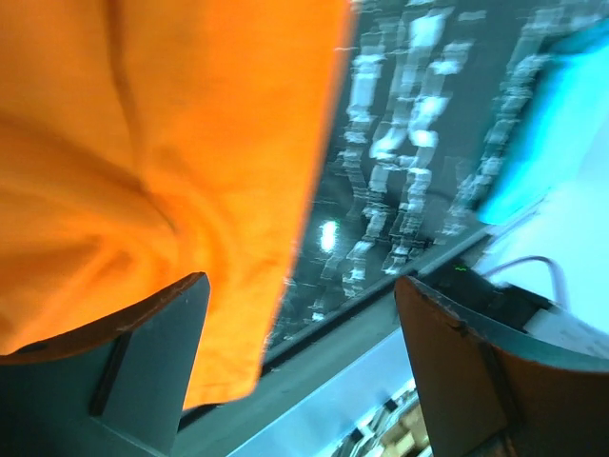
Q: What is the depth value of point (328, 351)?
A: Depth: 43.2 centimetres.
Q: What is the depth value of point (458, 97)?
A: Depth: 29.1 centimetres.
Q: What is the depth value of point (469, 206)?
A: Depth: 45.0 centimetres.
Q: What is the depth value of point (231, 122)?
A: Depth: 17.2 centimetres.
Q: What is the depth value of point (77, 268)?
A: Depth: 16.6 centimetres.
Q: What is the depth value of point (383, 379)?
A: Depth: 69.4 centimetres.
